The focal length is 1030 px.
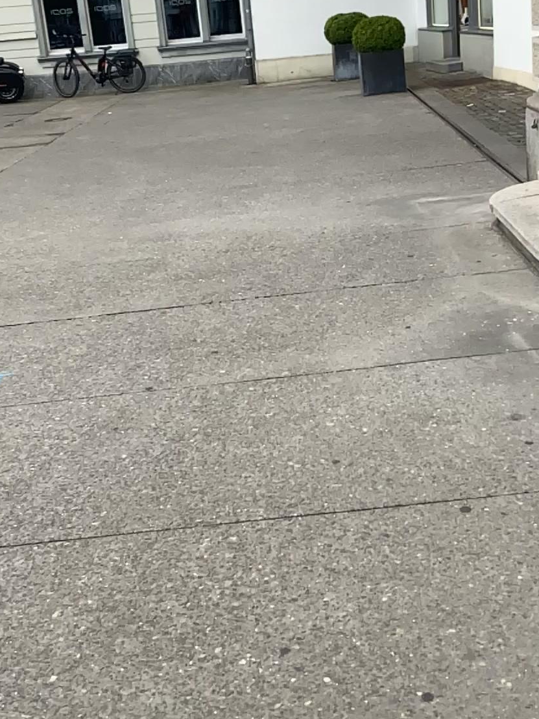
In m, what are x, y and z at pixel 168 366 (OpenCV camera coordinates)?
(-0.42, 0.02, 4.35)

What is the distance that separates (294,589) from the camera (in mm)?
2667

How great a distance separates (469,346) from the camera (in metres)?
4.16

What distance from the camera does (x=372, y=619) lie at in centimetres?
251

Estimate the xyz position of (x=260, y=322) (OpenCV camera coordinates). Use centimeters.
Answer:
(-4, -17, 474)

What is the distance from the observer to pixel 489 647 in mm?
2343

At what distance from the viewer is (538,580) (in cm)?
256

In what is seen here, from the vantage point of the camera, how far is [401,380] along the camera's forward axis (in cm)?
390

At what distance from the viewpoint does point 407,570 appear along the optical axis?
2.69 metres

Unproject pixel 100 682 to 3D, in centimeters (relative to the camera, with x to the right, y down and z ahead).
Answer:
(-38, 72, 241)

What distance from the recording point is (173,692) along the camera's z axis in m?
2.35

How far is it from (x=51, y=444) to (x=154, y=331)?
3.78 ft

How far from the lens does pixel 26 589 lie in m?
2.81
